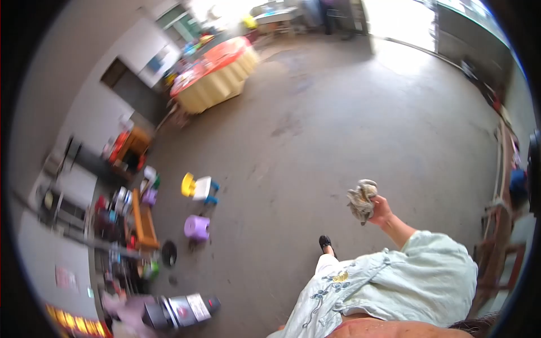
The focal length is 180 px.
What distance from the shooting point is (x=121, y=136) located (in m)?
2.949

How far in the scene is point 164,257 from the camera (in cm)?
184.6

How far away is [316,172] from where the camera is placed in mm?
1739

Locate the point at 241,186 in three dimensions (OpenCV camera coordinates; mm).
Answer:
(-364, 148, 1865)

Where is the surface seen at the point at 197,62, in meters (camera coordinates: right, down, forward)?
(-1.304, -1.825, 2.259)

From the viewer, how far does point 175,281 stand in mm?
1588

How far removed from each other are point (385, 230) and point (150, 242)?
2.713 meters

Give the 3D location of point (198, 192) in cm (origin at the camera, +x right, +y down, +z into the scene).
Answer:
(-85.5, 21.7, 179.9)

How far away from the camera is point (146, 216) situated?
7.497 feet

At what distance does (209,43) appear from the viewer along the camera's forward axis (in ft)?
10.528

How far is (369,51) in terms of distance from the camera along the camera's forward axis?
1624 millimetres

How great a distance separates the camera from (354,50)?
5.643ft

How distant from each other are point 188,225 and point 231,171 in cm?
80.2

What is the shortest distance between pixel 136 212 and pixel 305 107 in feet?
9.337

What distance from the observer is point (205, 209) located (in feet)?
6.225

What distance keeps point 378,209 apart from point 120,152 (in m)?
4.883
